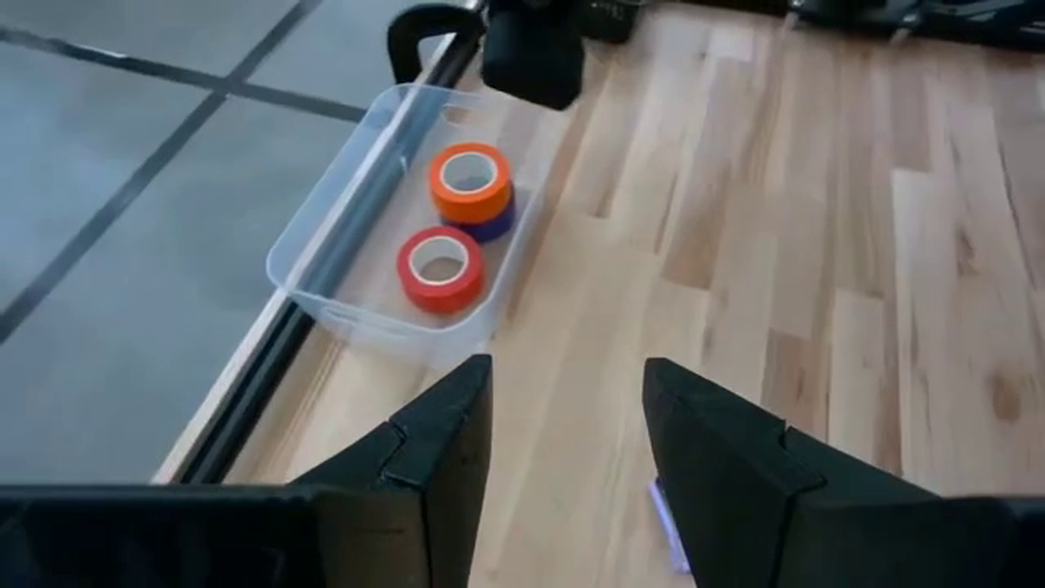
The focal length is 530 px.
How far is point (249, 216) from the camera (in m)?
1.555
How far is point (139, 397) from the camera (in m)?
1.263
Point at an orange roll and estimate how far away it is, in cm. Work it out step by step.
Position in the image: (469, 177)
Opposite edges: (430, 182), (510, 182)
Size in the image = 510 − 430 = 80 px
Physical size ≈ 5.9 cm
Depth = focal length × physical size ÷ size in the image = 530 × 5.9 ÷ 80 = 39.1 cm
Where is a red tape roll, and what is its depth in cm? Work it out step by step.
Position in the image: (441, 296)
Opposite edges: (440, 227), (440, 314)
Size in the image = 314 − 227 = 87 px
Physical size ≈ 6.6 cm
Depth = focal length × physical size ÷ size in the image = 530 × 6.6 ÷ 87 = 40.2 cm
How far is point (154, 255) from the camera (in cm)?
149.1
